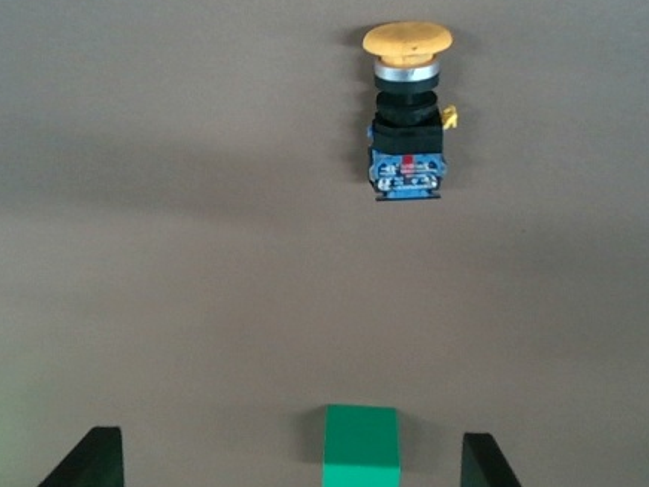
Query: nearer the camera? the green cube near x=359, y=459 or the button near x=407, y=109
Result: The button
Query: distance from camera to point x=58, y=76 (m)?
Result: 0.289 m
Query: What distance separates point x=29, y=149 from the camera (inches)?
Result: 12.2 in
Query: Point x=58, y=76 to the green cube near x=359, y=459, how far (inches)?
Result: 11.0 in
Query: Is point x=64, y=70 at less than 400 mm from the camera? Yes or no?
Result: Yes
